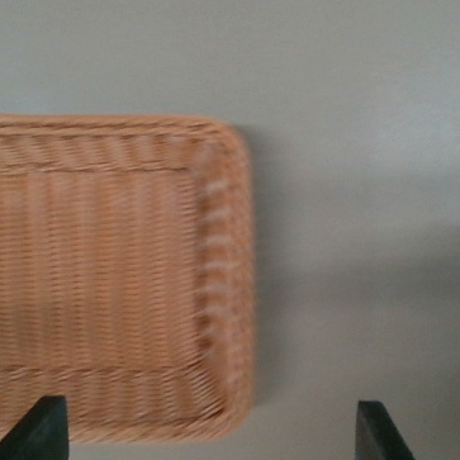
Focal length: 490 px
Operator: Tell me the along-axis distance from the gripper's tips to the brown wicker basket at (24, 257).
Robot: 250 mm along the approach axis.
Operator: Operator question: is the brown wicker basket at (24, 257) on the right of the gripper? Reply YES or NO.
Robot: NO
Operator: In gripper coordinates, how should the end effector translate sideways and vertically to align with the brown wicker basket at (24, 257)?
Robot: Shift 174 mm to the left and 26 mm up.
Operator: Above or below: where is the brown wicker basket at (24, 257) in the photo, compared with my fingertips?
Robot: In the photo, the brown wicker basket at (24, 257) is above the fingertips.
